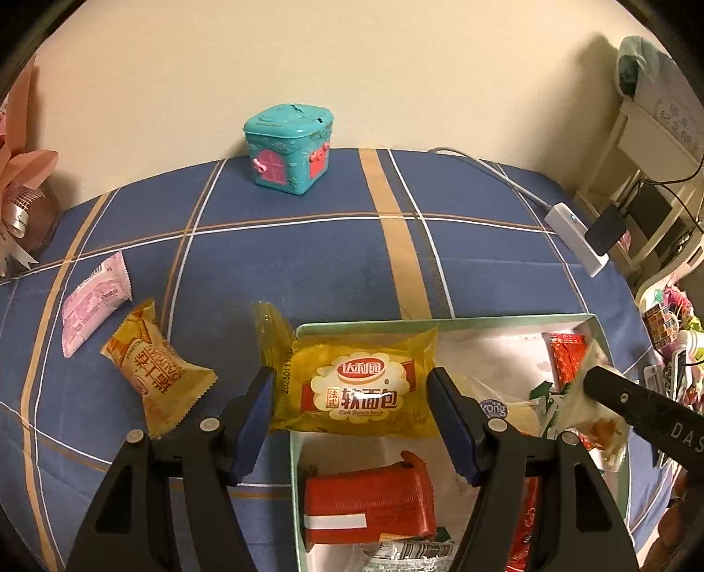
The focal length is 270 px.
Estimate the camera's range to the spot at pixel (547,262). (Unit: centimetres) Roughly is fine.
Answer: 27 centimetres
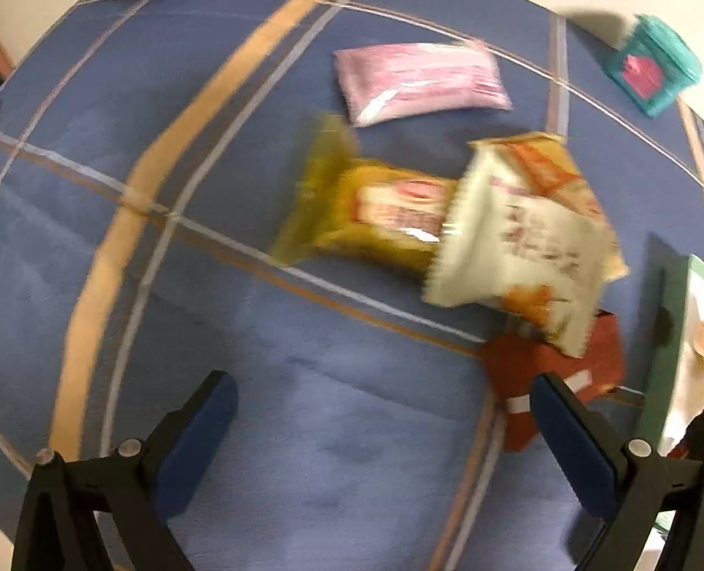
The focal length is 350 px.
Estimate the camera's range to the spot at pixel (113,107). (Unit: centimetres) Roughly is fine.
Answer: 20 centimetres
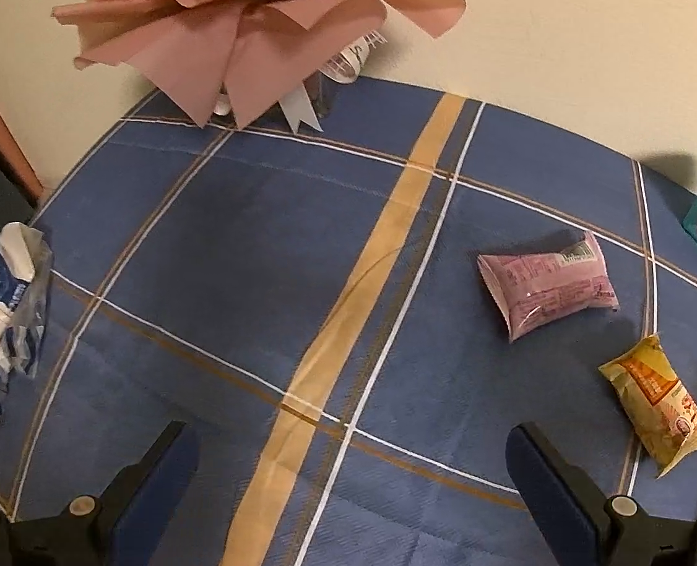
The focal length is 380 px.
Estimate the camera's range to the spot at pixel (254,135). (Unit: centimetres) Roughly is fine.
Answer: 37 centimetres
